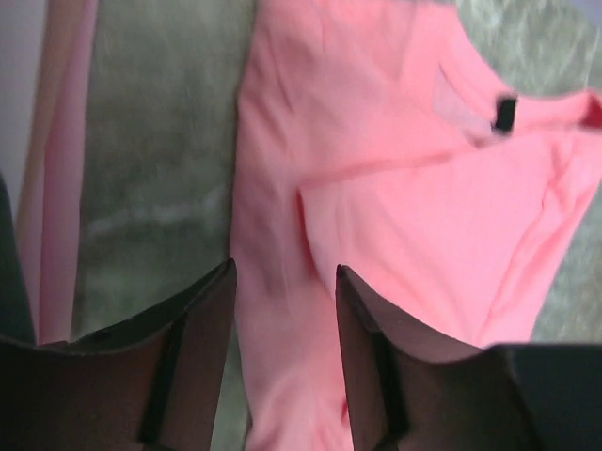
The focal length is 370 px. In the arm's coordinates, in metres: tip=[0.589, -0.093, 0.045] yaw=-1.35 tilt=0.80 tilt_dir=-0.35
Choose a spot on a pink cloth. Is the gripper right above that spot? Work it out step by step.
Pink cloth: at (374, 169)
Spot straight below the gripper: (270, 261)
Error right in the picture ≈ 0.055 m
Error up in the picture ≈ 0.038 m
Picture right, in the arm's axes = (cos(yaw), sin(yaw)) = (cos(-1.35), sin(-1.35)) = (0.219, -0.976)
Picture up, in the arm's axes = (-sin(yaw), cos(yaw)) = (0.976, 0.219)
Move = error right × picture right + error up × picture up = 0.055 × (0.219, -0.976) + 0.038 × (0.976, 0.219) = (0.049, -0.045) m
Target = tip + move = (0.589, -0.093) + (0.049, -0.045) = (0.638, -0.138) m
Length of the move = √(0.049² + (-0.045)²) = 0.067 m
Lined up (within 0.02 m)? 0.067 ≥ 0.02, so no
